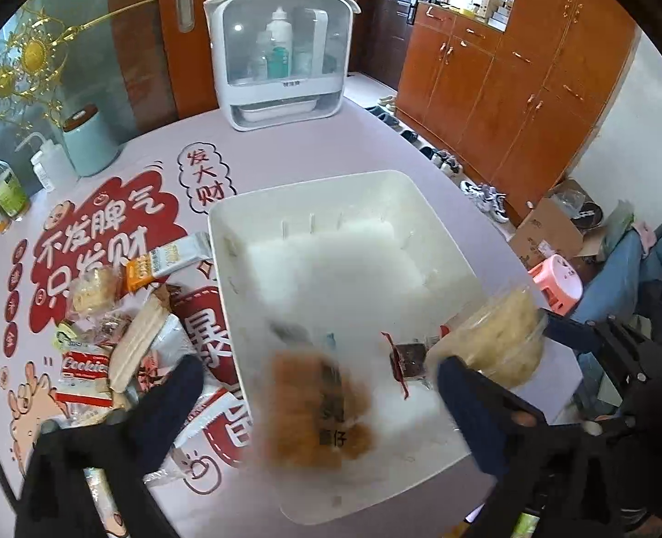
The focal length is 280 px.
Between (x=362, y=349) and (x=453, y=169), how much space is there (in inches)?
68.01

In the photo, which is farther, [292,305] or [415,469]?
[292,305]

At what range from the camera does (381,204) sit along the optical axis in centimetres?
37.7

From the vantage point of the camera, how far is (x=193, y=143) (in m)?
0.48

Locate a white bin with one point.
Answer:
[232, 261]

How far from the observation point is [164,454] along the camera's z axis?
6.6cm

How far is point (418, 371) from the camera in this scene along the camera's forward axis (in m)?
0.28

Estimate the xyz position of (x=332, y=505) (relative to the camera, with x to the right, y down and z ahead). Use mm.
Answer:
(4, 185, 164)

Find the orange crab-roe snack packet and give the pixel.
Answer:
(320, 408)

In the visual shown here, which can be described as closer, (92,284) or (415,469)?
(415,469)

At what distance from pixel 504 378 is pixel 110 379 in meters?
0.35

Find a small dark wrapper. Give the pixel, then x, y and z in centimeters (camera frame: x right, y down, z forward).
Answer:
[407, 358], at (8.2, 9.4, 28.2)

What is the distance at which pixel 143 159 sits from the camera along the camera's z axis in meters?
0.45

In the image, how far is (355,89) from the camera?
7.659 ft

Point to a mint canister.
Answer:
[88,142]

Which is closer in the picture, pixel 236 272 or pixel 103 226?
pixel 236 272

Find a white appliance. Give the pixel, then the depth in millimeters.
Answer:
[281, 55], 414 millimeters

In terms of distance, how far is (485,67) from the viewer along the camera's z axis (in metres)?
1.18

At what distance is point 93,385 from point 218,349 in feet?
0.51

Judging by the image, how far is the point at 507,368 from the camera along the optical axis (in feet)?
0.42

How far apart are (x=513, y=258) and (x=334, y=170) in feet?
1.11

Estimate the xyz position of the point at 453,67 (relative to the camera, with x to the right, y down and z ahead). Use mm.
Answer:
(813, -1315, 1369)
